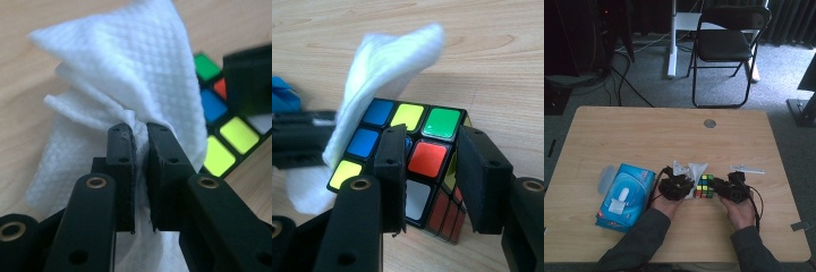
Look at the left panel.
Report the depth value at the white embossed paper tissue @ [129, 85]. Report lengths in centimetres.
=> 8.8 cm.
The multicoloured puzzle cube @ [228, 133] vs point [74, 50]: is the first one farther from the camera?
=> Yes.
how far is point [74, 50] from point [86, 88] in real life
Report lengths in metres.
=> 0.015 m.
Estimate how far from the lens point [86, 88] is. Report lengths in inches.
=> 3.6 in.
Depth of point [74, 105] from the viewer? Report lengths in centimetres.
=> 9.8 cm.
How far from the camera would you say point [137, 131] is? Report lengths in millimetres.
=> 90 mm.
